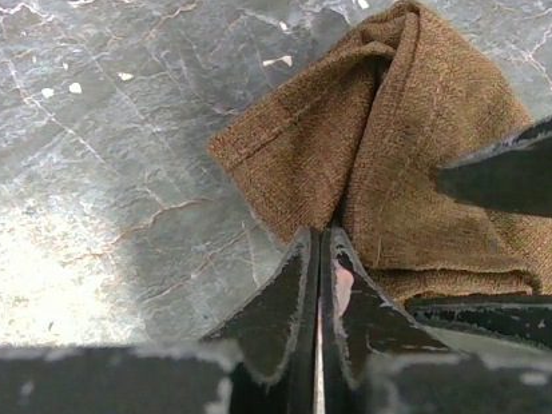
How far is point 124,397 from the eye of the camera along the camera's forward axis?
0.034 metres

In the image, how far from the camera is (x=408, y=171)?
0.499 feet

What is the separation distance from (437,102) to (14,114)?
4.51 inches

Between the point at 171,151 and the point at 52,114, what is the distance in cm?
3.3

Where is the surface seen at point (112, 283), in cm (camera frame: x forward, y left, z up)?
(16.7, 4.5, -2.1)

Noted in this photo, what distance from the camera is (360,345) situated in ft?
0.256

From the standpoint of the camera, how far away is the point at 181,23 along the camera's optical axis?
16.8cm

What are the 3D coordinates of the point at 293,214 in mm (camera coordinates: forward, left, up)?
(155, -5, -2)

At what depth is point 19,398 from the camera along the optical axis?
0.034 meters

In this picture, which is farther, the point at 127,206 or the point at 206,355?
the point at 127,206

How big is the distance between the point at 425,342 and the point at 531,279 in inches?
3.93

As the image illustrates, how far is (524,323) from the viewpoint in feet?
0.317

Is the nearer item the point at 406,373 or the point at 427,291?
the point at 406,373

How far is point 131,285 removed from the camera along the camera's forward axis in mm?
168

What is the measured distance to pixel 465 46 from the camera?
15.8 cm

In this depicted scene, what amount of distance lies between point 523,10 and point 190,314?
0.150 metres

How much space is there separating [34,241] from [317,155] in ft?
0.262

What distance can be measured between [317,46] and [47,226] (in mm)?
93

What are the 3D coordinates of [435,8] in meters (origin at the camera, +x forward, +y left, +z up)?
(0.183, -0.053, 0.066)

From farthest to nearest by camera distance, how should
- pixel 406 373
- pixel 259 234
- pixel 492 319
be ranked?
pixel 259 234 → pixel 492 319 → pixel 406 373

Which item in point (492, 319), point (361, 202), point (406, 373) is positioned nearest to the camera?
point (406, 373)

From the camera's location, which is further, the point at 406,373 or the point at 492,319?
the point at 492,319

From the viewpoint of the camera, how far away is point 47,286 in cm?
16.4
